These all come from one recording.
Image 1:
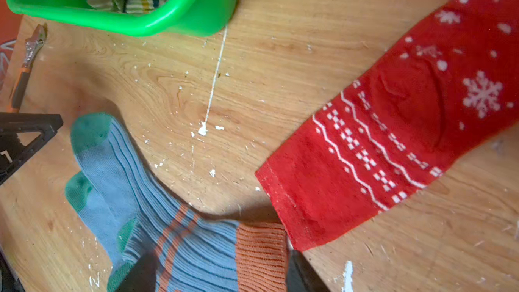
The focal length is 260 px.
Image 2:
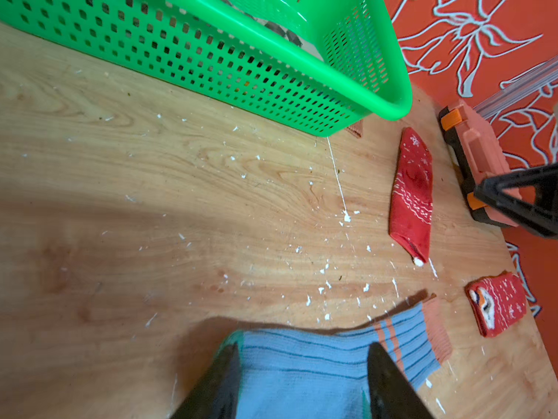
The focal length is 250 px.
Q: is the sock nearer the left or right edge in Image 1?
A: Right.
